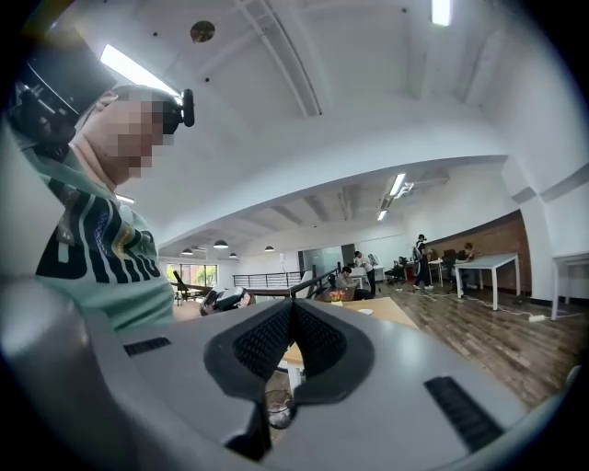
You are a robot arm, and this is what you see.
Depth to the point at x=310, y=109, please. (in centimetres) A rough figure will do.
169 cm.
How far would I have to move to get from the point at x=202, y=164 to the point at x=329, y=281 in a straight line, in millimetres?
4183 mm.
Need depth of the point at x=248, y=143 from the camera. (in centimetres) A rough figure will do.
231 cm.
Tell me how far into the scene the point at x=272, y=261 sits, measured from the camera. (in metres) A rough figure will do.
7.80 m.
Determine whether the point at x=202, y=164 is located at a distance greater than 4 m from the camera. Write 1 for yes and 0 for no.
0
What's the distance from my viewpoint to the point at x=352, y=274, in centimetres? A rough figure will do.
428 cm.
